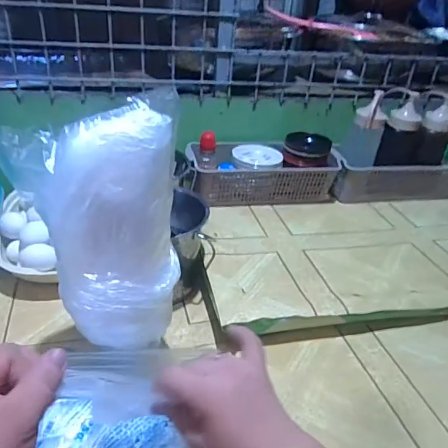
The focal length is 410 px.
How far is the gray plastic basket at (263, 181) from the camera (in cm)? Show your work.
Opposite edges: (191, 163), (341, 166)
True size ≈ 29.8 cm
Size in the image = √((341 - 191)² + (166 - 163)²) = 150 px
Distance from the camera = focal length · true size / size in the image = 410 · 29.8 / 150 = 81.5 cm
